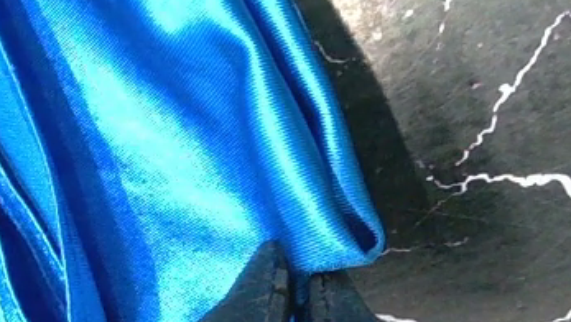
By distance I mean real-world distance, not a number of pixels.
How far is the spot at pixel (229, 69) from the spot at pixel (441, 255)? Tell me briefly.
Just about 6.1 centimetres.
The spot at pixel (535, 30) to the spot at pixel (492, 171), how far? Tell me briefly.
Best guess: 3.0 centimetres.
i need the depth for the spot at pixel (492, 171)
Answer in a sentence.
The spot at pixel (492, 171) sits about 14.6 centimetres away.
